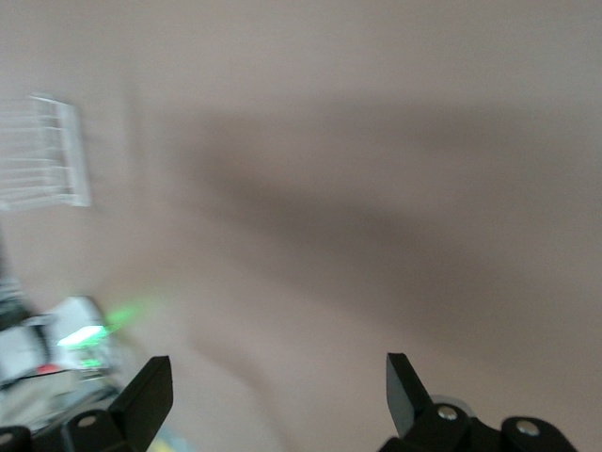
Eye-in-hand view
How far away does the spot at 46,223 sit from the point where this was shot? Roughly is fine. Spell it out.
One thousand fifty millimetres
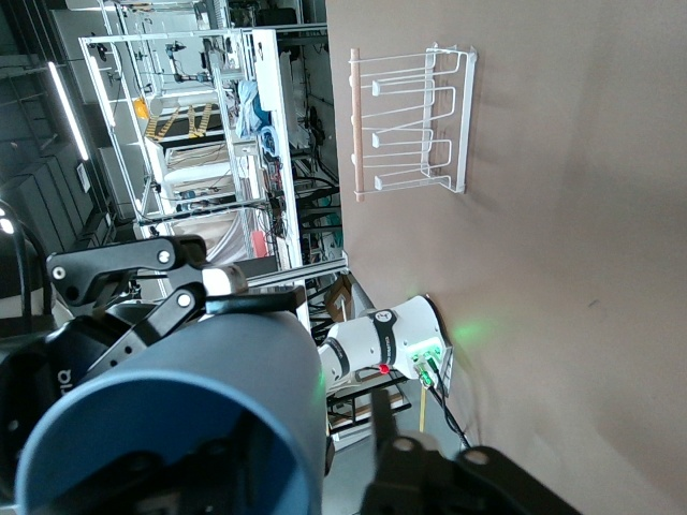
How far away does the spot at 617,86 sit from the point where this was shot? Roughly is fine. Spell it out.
Four hundred thirty-seven millimetres
